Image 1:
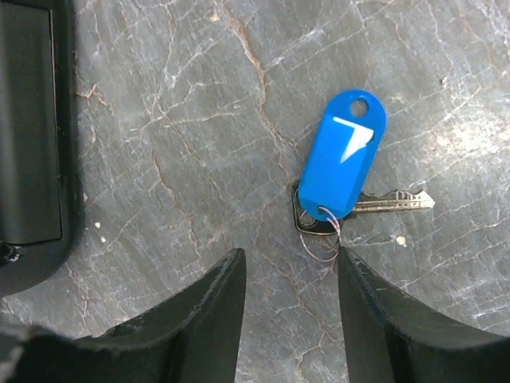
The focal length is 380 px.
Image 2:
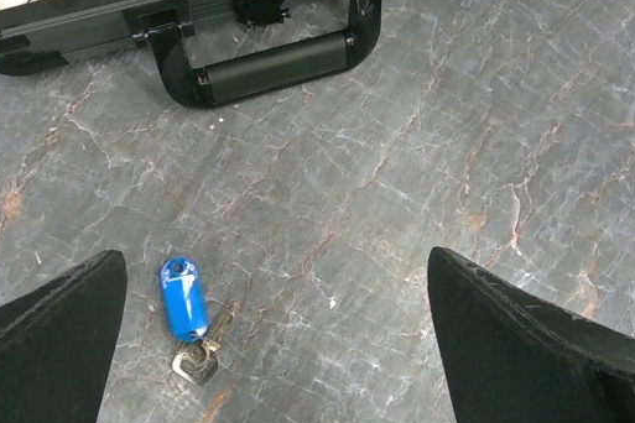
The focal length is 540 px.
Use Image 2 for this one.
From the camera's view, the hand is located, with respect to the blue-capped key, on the right.
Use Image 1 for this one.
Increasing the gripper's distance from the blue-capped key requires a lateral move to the left.
